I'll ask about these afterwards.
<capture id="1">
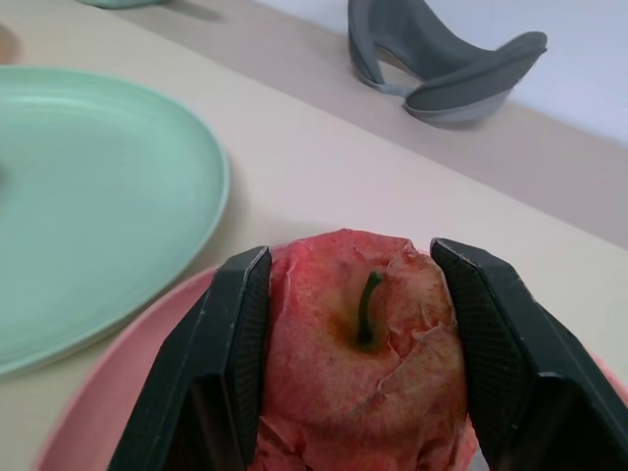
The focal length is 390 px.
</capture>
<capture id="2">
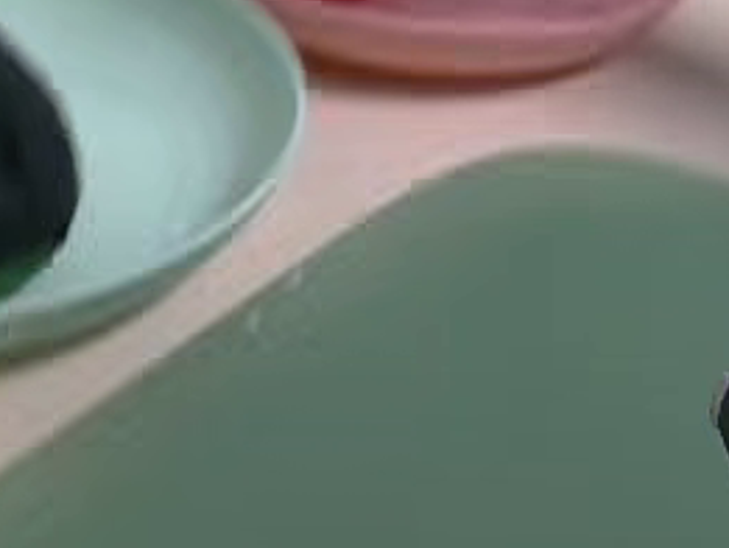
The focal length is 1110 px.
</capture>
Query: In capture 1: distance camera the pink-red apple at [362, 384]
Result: I'd say 2.8 in.
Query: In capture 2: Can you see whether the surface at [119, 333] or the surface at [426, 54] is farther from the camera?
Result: It would be the surface at [426, 54].
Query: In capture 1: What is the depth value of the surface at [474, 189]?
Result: Roughly 10.5 in.
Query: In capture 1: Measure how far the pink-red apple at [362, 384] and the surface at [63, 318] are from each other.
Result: ~4.6 in
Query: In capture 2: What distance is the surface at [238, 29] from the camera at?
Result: It's 11.9 in away.
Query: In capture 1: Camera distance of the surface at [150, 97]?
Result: About 9.3 in from the camera.
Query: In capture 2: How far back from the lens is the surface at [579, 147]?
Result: It's 12.3 in away.
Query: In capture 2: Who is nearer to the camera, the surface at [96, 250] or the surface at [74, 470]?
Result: That would be the surface at [74, 470].
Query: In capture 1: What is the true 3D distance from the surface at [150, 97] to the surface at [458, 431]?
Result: 9.5 in or so.
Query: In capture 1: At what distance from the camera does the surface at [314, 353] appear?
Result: The camera is 3.0 in from the surface at [314, 353].
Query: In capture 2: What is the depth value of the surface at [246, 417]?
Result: 8.4 in or so.
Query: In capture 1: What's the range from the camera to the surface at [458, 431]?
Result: Looks like 2.8 in.
